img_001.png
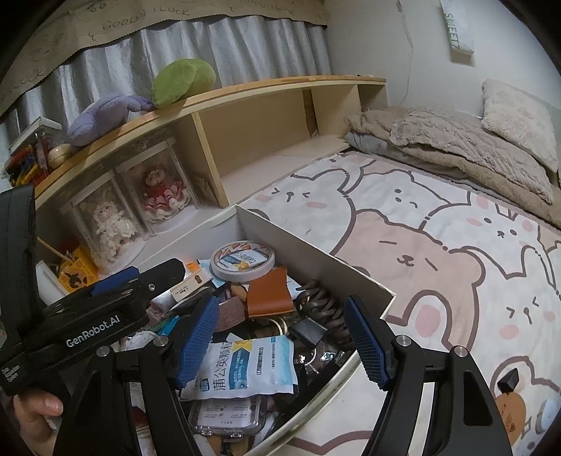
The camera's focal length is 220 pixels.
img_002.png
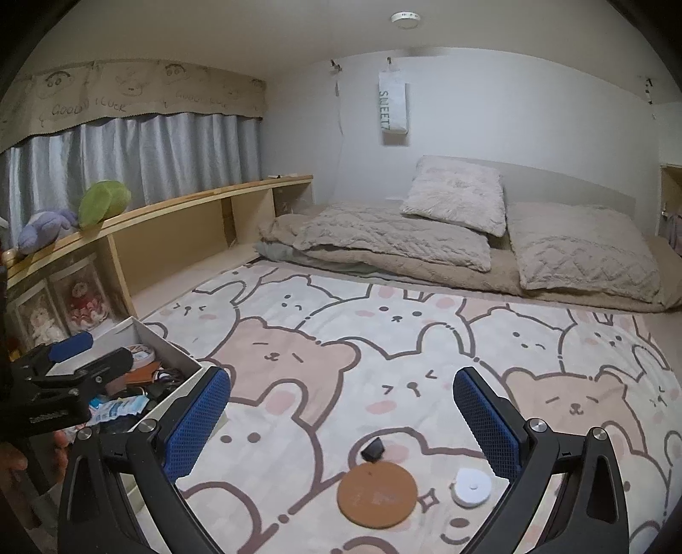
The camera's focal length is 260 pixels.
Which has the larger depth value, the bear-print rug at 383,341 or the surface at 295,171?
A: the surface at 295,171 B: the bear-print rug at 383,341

A

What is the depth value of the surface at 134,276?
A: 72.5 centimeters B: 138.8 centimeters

A

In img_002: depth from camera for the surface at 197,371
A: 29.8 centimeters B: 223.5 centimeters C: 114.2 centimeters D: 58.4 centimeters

A

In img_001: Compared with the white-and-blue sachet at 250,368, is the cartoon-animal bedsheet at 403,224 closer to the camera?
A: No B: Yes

A

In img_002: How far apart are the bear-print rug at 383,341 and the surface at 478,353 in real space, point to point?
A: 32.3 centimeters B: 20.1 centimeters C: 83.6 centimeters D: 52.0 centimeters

B

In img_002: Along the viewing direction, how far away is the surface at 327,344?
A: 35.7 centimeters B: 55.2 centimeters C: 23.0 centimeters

B

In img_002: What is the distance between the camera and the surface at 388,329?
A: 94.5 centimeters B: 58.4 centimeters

B

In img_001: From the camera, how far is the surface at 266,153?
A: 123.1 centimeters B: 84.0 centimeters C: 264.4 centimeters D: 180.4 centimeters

B

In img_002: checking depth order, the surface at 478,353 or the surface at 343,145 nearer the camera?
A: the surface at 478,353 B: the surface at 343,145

A

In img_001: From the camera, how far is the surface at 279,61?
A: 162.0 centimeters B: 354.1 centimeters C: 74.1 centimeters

C

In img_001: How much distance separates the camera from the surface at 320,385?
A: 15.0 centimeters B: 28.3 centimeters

A

